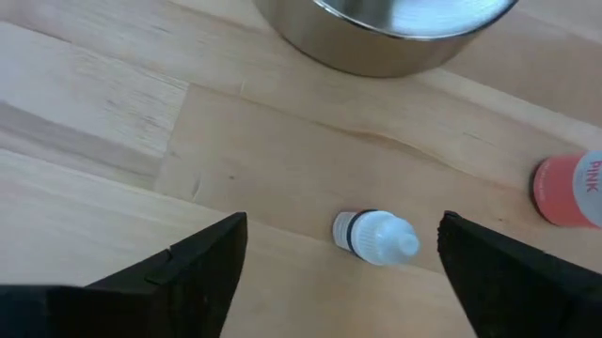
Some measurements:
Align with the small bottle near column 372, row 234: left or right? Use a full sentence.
To grasp the small bottle near column 372, row 234, the jaws have to slide right.

